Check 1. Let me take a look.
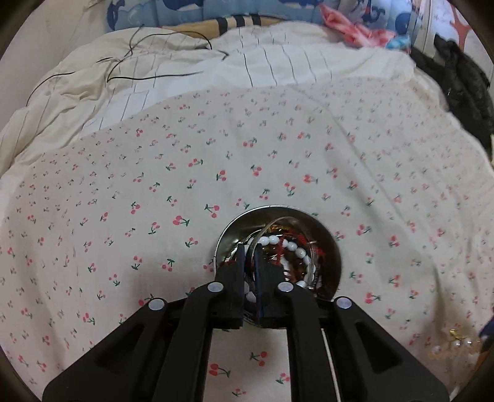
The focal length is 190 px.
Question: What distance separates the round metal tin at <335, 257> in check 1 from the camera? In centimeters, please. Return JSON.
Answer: {"estimate_cm": 13.2}

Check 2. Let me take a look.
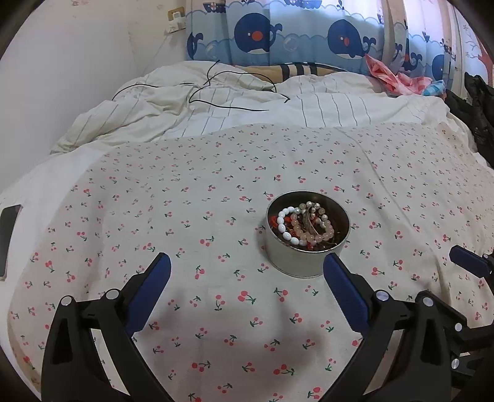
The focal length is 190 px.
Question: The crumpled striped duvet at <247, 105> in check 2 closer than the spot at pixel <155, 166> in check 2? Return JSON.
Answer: {"estimate": false}

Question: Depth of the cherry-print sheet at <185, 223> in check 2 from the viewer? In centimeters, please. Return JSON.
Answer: {"estimate_cm": 24.9}

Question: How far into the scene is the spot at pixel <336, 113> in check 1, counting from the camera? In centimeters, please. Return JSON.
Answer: {"estimate_cm": 26.5}

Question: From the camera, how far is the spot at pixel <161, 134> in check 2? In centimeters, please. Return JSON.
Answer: {"estimate_cm": 53.9}

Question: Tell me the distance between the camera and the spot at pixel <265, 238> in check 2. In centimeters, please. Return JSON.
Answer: {"estimate_cm": 21.3}

